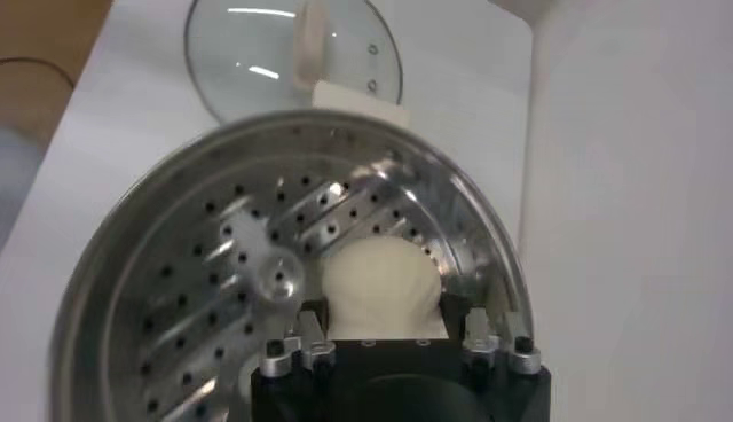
the point at (582, 119) camera distance (m) = 0.538
depth reading for the point at (102, 45) (m) = 0.417
the point at (290, 186) camera distance (m) = 0.309
the point at (207, 290) depth from viewpoint (m) = 0.272
the point at (533, 51) minus the point at (347, 139) depth (m) = 0.384
the point at (645, 389) camera depth (m) = 0.382
distance the point at (533, 51) to the point at (582, 119) (m) = 0.207
